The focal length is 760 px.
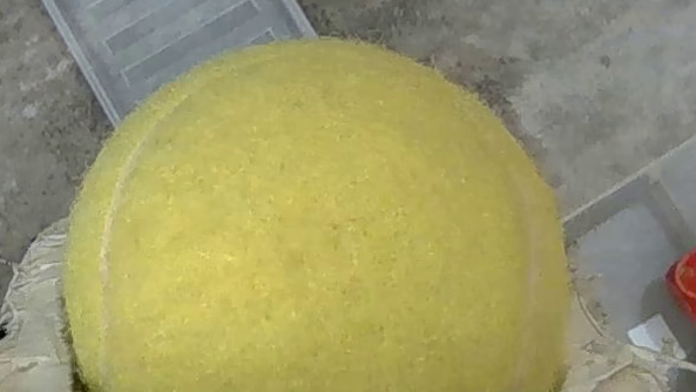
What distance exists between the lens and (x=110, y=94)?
0.636m

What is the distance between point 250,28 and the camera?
0.653 meters

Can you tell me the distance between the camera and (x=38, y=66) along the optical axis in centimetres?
63.7

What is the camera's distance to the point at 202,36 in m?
0.651

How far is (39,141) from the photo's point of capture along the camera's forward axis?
62.5cm

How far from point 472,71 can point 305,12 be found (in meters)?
0.147

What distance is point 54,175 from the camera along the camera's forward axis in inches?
24.45

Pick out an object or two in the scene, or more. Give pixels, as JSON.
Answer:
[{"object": "fuzzy yellow-green tennis ball", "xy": [317, 291]}]

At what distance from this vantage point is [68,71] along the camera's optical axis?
2.096ft

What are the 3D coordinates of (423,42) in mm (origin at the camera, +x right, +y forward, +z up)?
(59, 663, 125)

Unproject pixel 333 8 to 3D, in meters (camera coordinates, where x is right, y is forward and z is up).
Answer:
(-0.015, 0.664, 0.156)

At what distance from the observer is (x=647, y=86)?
2.209 feet
